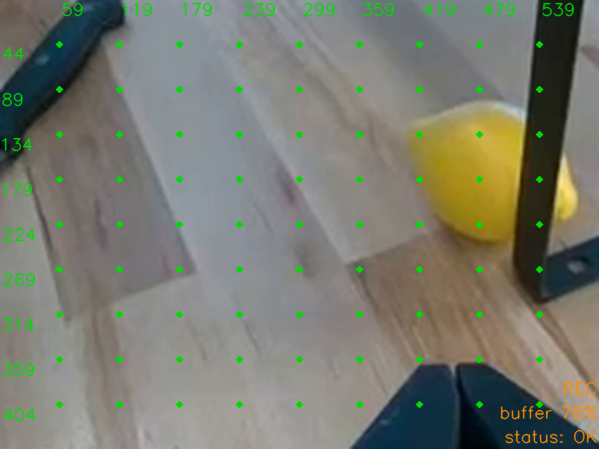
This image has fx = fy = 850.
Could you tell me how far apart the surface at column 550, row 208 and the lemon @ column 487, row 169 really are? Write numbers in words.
three centimetres

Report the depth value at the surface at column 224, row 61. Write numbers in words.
thirty-seven centimetres

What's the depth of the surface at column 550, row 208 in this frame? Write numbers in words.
twenty-three centimetres

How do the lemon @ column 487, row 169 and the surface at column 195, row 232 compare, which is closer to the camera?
the lemon @ column 487, row 169

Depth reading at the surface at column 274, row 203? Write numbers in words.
thirty centimetres

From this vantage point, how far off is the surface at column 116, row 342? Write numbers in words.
twenty-seven centimetres

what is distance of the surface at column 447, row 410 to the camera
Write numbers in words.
nine centimetres

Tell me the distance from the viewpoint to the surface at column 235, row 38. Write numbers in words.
thirty-eight centimetres

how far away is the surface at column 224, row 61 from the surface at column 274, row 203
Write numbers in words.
nine centimetres

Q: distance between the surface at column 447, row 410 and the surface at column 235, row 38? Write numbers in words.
thirty-one centimetres

